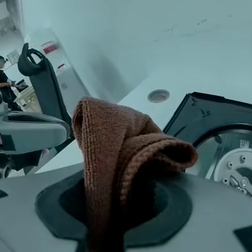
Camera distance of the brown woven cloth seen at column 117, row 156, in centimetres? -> Looks like 7.5 cm.
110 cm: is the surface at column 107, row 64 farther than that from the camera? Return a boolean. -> false
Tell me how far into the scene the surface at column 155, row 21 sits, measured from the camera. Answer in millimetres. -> 262 mm.
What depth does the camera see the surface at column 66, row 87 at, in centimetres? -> I'd say 104.6 cm.
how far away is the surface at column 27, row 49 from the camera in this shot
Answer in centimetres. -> Approximately 40.1 cm.
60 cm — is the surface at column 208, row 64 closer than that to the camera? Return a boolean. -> true
